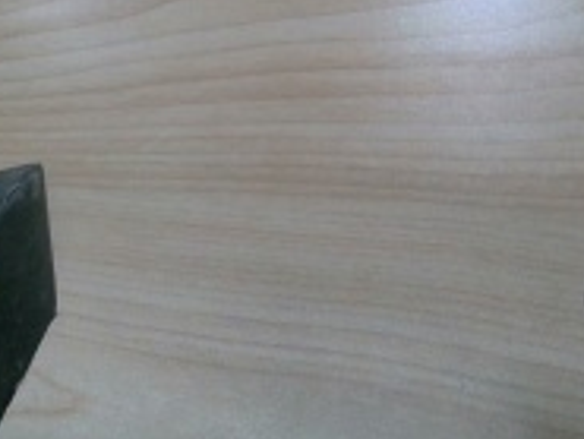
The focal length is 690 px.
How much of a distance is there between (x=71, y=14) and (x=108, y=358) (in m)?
0.116

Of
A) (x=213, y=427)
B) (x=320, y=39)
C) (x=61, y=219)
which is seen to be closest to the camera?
(x=213, y=427)

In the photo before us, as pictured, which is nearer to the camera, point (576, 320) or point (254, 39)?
point (576, 320)

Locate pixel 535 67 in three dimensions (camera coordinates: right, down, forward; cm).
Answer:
(6.0, -3.7, 16.8)

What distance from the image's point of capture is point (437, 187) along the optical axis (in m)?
0.151

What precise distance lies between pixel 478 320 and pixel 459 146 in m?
0.043

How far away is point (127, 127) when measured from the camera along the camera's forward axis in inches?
6.75

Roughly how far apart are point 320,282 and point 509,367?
3.8 cm

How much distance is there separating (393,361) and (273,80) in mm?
81

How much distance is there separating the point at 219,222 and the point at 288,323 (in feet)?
0.096

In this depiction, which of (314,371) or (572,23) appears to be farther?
(572,23)

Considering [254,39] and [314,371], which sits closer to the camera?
[314,371]

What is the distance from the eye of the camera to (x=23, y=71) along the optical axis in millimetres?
189

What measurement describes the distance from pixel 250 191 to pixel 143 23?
0.073m

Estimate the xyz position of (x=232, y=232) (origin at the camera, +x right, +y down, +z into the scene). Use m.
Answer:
(-0.013, 0.003, 0.149)

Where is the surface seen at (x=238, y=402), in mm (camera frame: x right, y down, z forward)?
(-10, 33, 128)

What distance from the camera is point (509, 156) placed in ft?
0.503

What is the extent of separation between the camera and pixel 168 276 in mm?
145

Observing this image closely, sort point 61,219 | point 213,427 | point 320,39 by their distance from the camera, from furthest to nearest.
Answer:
point 320,39, point 61,219, point 213,427

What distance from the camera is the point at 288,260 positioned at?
5.65 inches

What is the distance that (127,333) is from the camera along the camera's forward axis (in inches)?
5.43

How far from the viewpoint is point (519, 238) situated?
0.141 m

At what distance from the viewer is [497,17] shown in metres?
0.181
